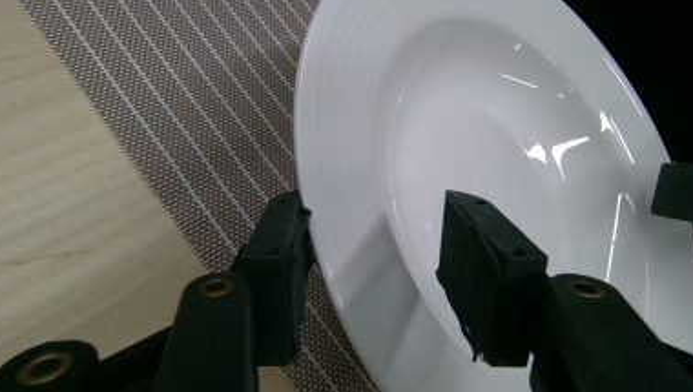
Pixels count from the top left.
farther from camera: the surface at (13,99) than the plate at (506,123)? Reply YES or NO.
NO.
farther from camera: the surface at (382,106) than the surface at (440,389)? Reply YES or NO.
YES.
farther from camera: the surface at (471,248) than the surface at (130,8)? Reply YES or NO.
NO.
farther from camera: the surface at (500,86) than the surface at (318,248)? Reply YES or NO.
YES.
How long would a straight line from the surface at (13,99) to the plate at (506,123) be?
8.1 inches.
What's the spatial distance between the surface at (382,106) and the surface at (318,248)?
2.2 inches.
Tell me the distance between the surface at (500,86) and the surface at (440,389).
5.8 inches.
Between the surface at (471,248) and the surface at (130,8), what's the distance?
7.7 inches.
